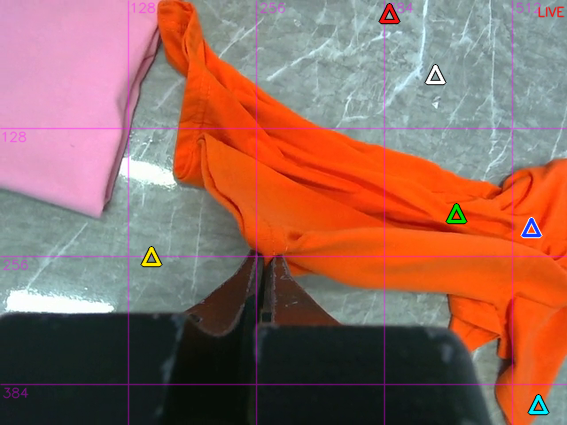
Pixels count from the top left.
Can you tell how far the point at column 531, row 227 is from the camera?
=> The point at column 531, row 227 sits about 401 mm away.
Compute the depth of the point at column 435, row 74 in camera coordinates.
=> Its depth is about 386 mm.
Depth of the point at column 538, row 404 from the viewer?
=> Approximately 408 mm.
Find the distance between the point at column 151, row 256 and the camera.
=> Approximately 278 mm.
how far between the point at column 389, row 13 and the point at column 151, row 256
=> I get 343 mm.
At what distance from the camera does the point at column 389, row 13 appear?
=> Maybe 367 mm.
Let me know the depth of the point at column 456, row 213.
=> About 365 mm.
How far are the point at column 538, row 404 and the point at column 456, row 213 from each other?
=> Best guess: 259 mm.
